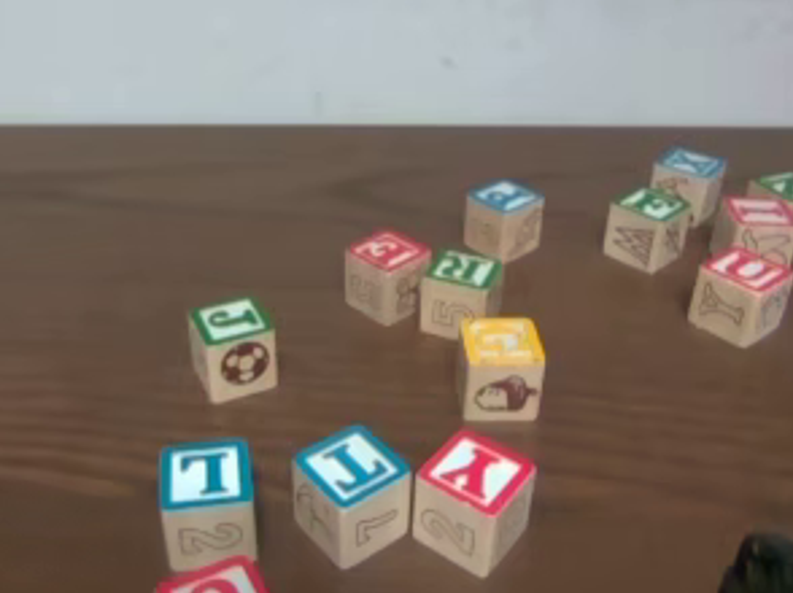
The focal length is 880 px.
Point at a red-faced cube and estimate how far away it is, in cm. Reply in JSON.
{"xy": [384, 260], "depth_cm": 40.4}
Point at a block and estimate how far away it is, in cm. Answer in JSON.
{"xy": [476, 481], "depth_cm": 28.7}
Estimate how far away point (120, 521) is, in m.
0.32
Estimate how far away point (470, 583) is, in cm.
28.8
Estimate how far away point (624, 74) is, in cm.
58.4
